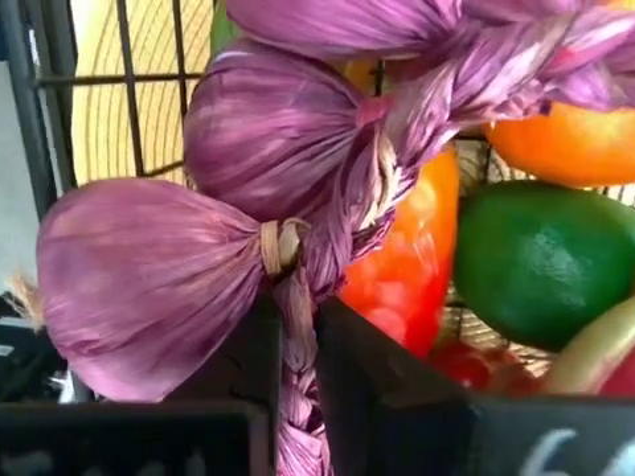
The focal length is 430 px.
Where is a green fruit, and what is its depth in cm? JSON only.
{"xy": [552, 245], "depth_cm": 15.0}
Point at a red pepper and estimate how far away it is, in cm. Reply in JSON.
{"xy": [398, 278], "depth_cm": 13.0}
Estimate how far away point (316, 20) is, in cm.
10.9
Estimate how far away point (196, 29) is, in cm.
19.8
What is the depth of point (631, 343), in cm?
10.9
